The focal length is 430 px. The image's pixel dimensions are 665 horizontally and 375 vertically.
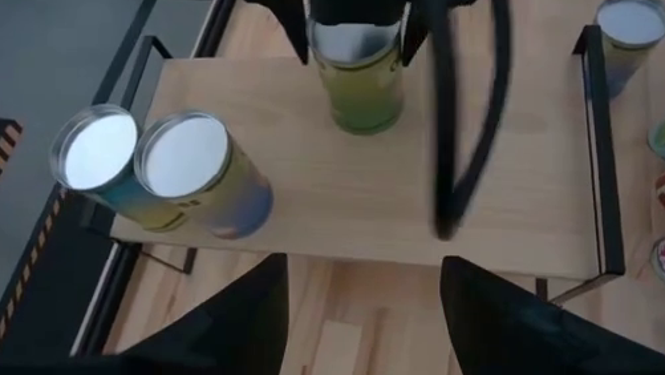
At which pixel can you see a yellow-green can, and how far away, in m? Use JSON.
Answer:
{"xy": [360, 84], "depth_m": 0.314}

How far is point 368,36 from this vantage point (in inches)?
11.21

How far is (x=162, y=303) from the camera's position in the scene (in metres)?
0.509

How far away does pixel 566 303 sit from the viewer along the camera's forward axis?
1.411ft

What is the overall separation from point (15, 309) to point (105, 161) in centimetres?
146.1

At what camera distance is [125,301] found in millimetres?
519

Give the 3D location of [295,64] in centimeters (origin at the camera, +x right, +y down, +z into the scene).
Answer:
(-3.6, -12.0, 42.6)

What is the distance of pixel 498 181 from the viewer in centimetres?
34.1

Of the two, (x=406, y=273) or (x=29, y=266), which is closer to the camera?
(x=406, y=273)

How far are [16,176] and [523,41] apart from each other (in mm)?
1869

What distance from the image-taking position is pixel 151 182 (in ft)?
0.938

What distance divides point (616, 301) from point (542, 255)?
0.603 feet

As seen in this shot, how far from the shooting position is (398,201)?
13.75 inches

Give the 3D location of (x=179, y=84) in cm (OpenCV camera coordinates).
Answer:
(-15.5, -10.4, 44.0)

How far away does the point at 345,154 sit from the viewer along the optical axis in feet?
1.231

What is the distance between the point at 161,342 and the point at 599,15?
52.9 cm

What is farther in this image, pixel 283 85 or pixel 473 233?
pixel 283 85

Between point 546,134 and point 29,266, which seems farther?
point 29,266
